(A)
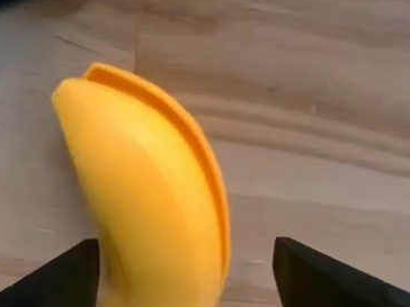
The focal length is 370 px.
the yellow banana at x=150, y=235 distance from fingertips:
2 centimeters.
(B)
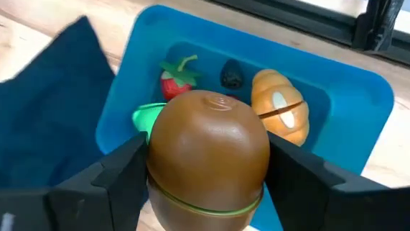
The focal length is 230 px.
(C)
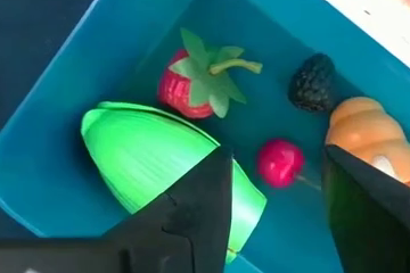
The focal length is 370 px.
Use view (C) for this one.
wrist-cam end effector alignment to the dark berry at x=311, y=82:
2 centimeters right; 0 centimeters up.
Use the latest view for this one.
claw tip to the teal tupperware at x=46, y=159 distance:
10 centimeters.
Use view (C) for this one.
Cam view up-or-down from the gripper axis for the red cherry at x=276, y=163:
Down.
